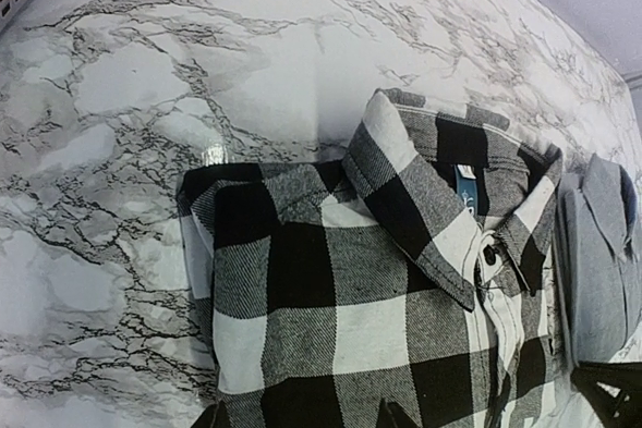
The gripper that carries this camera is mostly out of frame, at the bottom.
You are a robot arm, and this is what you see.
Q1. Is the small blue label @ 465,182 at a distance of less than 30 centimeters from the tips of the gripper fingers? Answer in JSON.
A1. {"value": true}

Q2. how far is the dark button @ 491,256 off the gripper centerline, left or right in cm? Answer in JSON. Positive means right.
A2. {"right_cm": 10.9}

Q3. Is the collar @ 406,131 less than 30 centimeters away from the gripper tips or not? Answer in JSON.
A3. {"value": true}

